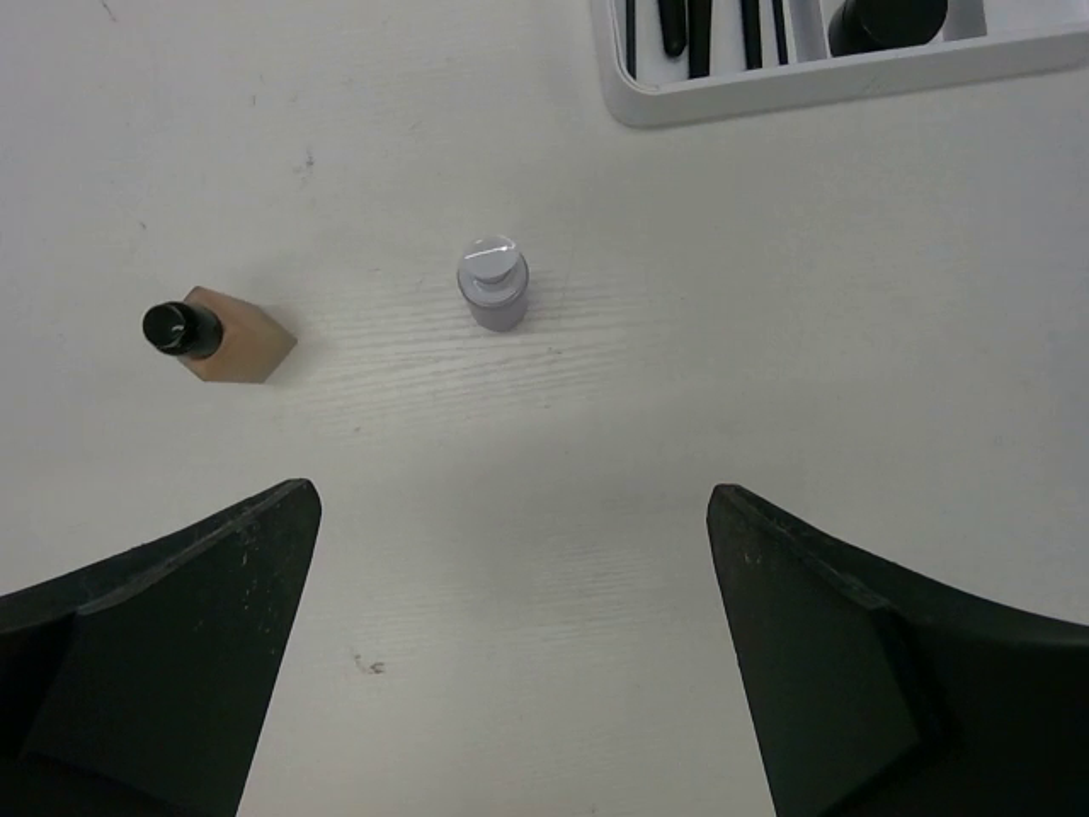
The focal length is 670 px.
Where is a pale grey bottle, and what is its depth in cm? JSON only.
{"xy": [494, 271], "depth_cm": 25.0}
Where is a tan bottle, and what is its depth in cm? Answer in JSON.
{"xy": [216, 332], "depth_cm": 27.8}
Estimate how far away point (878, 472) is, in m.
0.361
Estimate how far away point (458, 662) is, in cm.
36.0
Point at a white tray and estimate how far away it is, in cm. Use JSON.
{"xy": [992, 38], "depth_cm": 31.7}
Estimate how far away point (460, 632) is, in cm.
36.0
